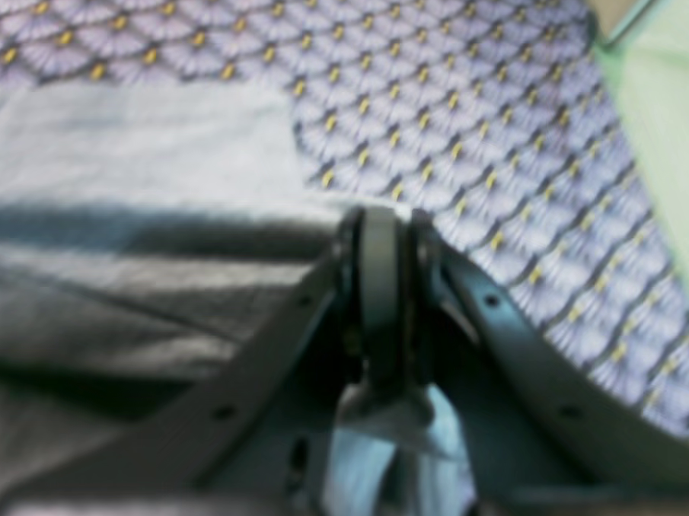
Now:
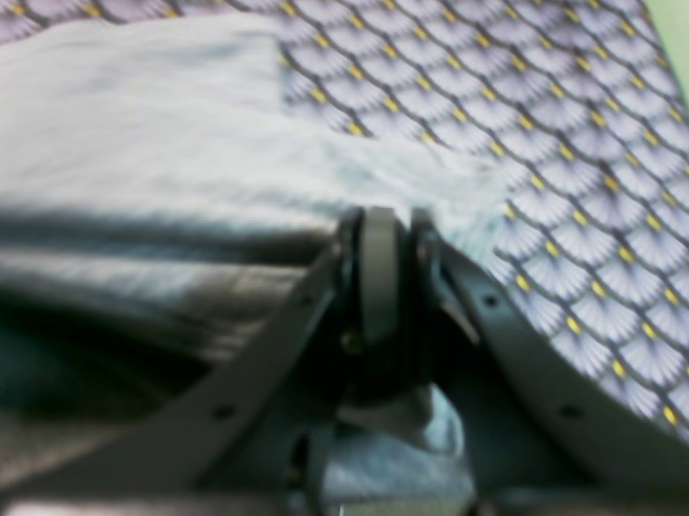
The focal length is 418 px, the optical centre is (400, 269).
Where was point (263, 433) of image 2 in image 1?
on the gripper
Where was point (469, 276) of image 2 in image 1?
on the gripper
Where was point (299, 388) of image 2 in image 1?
on the gripper
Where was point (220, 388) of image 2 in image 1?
on the gripper
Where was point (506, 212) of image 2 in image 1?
hidden
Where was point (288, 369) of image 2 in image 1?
on the gripper
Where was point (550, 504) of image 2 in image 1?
on the gripper
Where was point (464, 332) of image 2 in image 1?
on the gripper
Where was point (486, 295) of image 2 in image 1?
on the gripper
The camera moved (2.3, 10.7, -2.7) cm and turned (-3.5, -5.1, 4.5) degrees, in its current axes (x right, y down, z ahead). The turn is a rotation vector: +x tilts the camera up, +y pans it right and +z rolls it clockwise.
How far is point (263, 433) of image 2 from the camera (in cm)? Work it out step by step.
Match in image 1: it moves with the camera, so can't triangulate
Estimated depth ≈ 5.7 cm
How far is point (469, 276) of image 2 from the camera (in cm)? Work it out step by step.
Match in image 1: it moves with the camera, so can't triangulate
Estimated depth ≈ 9.1 cm
